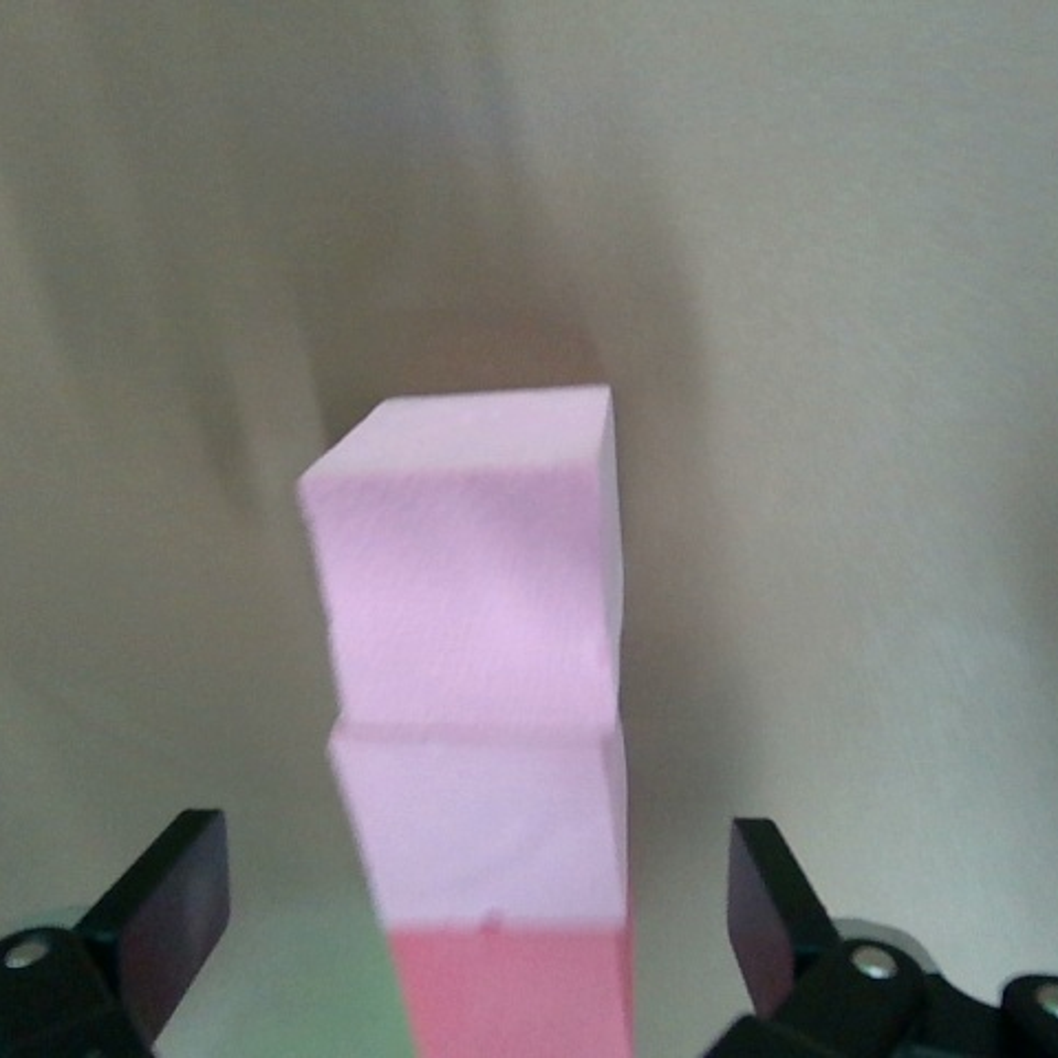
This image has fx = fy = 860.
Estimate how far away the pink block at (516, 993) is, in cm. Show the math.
Real size ≈ 5.8 cm
Edges: (405, 996), (632, 991)
Size in the image = √((632 - 405)² + (996 - 991)²) = 227 px
Distance from the camera = focal length · real size / size in the image = 860 · 5.8 / 227 = 22.0 cm
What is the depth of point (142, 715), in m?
0.280
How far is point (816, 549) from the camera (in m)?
0.216
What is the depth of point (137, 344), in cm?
22.5
